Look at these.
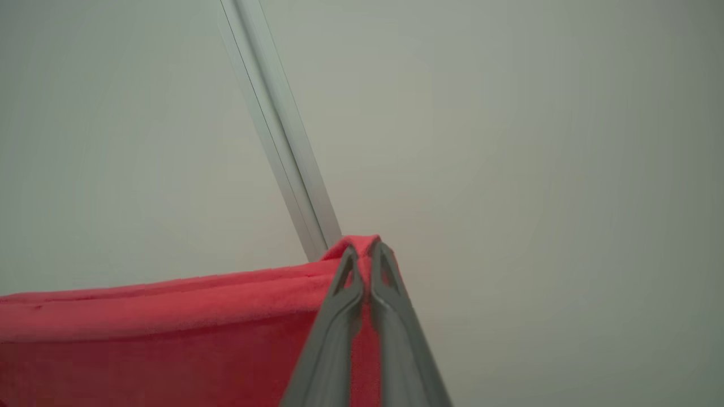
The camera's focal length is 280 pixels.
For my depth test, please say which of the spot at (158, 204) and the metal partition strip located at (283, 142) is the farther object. The spot at (158, 204)
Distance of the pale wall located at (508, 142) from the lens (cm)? 35.3 cm
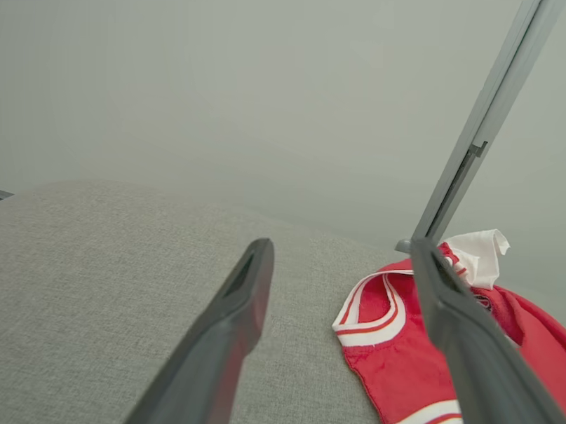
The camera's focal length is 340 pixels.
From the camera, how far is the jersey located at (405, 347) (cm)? 25.5 cm
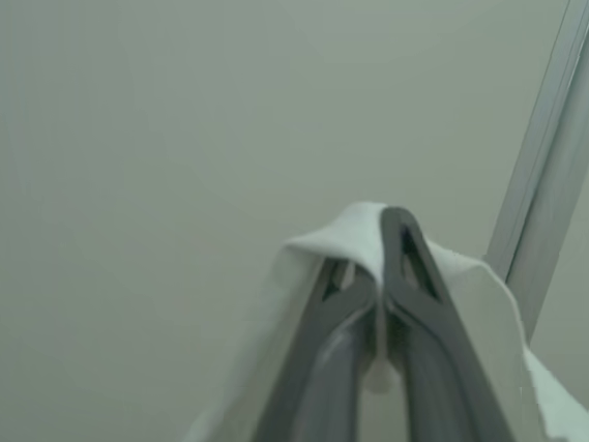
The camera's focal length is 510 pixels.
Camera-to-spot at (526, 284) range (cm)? 44.9 cm
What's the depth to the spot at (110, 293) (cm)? 40.3 cm
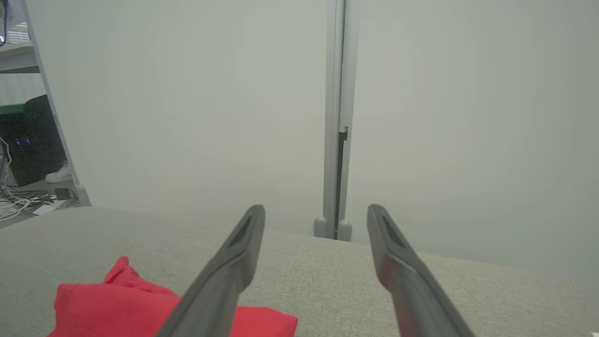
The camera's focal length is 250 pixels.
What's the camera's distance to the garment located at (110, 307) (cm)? 19.6 cm
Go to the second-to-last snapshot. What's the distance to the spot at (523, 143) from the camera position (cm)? 42.9 cm
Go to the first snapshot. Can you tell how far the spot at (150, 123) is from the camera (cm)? 46.7 cm
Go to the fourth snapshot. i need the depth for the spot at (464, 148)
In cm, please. 55.8 cm
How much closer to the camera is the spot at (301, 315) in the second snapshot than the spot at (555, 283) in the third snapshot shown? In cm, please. 16.9 cm
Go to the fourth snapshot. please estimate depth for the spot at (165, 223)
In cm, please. 48.5 cm
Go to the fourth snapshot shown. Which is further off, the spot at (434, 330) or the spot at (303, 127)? The spot at (303, 127)
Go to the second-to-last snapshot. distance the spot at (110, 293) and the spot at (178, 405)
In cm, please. 10.2 cm
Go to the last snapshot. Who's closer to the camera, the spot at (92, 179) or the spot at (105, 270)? The spot at (105, 270)
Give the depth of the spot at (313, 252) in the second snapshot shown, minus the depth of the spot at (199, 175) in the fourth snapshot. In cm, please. -43.1 cm
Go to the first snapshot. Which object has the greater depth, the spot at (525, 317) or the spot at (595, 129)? The spot at (525, 317)
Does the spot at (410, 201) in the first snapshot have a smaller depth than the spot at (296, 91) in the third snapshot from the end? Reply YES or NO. YES
